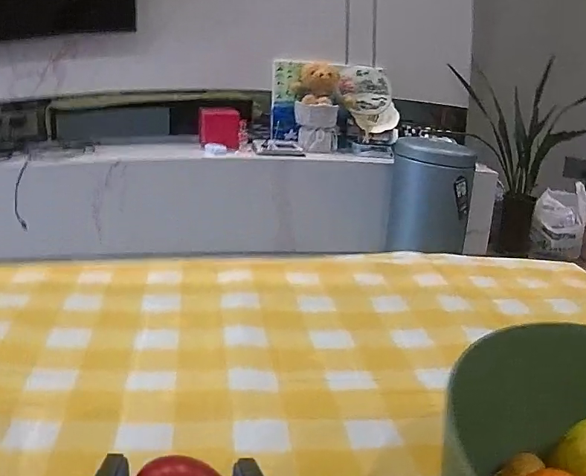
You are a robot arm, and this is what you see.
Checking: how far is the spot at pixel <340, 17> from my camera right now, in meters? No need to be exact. 1.84 meters
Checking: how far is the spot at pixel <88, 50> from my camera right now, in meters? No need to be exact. 1.69 meters
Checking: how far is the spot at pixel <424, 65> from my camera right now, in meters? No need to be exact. 1.95 meters
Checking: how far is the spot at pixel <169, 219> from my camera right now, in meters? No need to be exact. 1.66 meters
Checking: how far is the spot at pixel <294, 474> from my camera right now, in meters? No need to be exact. 0.26 meters
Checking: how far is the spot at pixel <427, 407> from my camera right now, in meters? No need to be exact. 0.32 meters
